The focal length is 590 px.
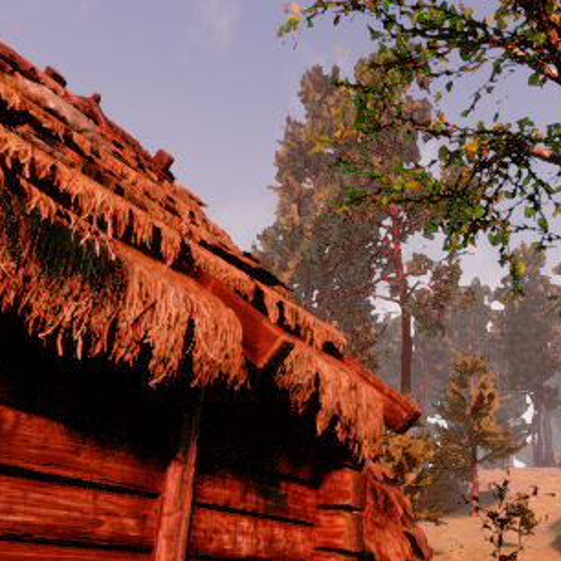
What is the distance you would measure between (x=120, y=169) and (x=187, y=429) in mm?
3034

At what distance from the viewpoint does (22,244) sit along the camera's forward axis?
2.93 metres

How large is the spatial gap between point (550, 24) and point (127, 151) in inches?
255

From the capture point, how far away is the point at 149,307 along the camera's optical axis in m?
3.46

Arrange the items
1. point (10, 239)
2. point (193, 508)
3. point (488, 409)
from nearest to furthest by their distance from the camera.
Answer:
point (10, 239) → point (193, 508) → point (488, 409)

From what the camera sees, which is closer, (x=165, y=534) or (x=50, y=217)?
(x=50, y=217)

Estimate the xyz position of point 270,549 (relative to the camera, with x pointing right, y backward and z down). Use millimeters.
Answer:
(-75, -4480, 2183)

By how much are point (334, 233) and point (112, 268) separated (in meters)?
73.9

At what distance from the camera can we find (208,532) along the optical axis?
3.98m

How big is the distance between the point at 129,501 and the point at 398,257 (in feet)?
244

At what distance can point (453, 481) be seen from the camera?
6658 cm

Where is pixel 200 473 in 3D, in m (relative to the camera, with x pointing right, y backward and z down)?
(-0.58, -4.05, 1.41)

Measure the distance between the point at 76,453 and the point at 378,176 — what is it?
1020 cm

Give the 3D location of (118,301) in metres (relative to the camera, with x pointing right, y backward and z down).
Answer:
(-0.93, -3.29, 0.13)

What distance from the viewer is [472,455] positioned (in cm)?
5873

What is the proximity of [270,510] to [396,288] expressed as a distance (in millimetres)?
75578

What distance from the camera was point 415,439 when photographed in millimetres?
37886

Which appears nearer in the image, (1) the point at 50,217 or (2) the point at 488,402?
(1) the point at 50,217

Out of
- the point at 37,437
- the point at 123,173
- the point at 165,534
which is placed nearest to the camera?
the point at 37,437

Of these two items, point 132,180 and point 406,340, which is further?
point 406,340

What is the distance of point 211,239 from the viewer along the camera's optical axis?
5.96m

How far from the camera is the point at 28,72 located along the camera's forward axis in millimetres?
8170

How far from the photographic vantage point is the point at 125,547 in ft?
11.1
